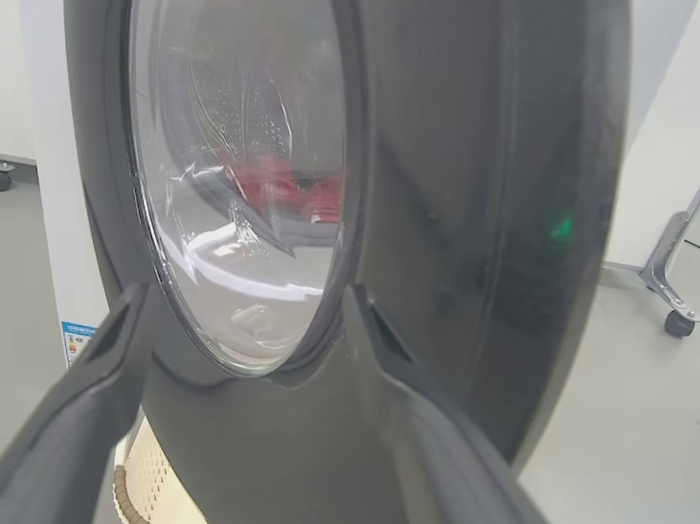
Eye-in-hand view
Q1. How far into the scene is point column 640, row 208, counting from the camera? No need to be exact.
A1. around 112 centimeters

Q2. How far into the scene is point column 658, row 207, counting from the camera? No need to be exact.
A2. around 112 centimeters

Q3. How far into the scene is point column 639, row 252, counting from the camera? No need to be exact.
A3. around 118 centimeters

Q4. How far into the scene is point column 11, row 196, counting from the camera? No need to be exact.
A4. around 91 centimeters

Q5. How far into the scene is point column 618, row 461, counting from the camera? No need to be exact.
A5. around 78 centimeters

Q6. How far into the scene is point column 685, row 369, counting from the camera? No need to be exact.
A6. around 102 centimeters

